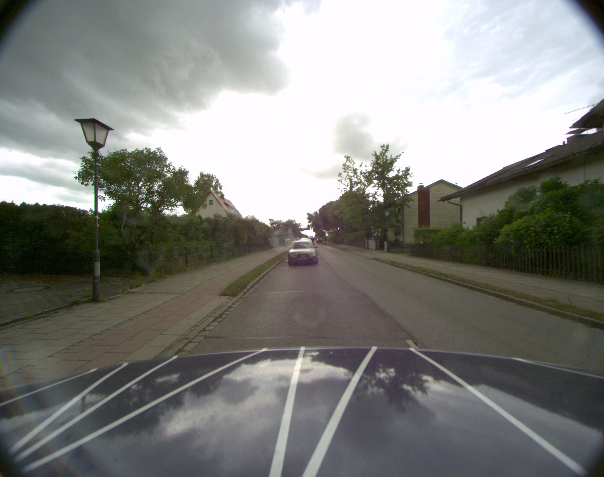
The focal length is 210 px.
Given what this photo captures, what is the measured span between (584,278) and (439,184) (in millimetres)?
24553

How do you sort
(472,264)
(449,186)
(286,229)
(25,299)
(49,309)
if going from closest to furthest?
(49,309), (25,299), (472,264), (449,186), (286,229)

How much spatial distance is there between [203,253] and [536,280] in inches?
542

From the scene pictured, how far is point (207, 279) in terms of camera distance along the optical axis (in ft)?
27.0

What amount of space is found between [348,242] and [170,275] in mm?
37737

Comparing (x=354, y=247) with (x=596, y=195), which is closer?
(x=596, y=195)

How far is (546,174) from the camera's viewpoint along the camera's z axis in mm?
10922

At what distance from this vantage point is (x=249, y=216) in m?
24.1

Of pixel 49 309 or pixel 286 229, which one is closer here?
pixel 49 309

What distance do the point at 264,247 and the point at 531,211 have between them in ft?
73.1

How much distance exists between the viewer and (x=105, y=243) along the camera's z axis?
7.53m

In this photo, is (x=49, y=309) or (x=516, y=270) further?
(x=516, y=270)

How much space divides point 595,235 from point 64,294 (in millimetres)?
14814

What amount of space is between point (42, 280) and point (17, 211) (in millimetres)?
3165

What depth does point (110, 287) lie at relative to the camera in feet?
21.9

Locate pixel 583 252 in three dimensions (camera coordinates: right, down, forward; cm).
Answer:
(970, 41, 734)

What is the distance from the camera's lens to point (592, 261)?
6.40 m

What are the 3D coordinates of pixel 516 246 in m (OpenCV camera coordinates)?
(8.01, 0.21, 7.96)

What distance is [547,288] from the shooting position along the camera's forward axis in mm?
6073

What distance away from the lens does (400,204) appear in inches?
1001

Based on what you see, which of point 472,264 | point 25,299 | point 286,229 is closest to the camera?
point 25,299

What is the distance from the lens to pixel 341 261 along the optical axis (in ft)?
48.7

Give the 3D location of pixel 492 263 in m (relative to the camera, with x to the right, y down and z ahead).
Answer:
(8.05, 0.96, 9.02)
